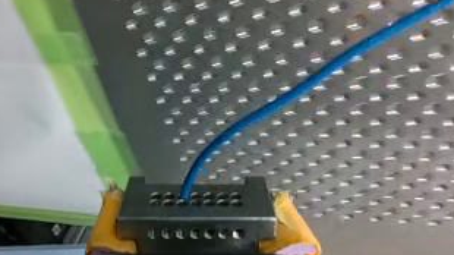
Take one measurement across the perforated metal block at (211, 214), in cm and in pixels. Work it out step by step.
True size ≈ 4.1 cm
Opposite edges: (119, 214), (274, 214)
Size in the image = 274 − 119 = 155 px
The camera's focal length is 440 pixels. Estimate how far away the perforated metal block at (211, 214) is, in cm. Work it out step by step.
Depth = focal length × true size ÷ size in the image = 440 × 4.1 ÷ 155 = 11.6 cm
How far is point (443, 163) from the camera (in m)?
0.286
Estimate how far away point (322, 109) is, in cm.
28.4
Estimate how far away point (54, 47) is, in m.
0.307
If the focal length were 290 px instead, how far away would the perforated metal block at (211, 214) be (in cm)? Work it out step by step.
Depth = focal length × true size ÷ size in the image = 290 × 4.1 ÷ 155 = 7.7 cm
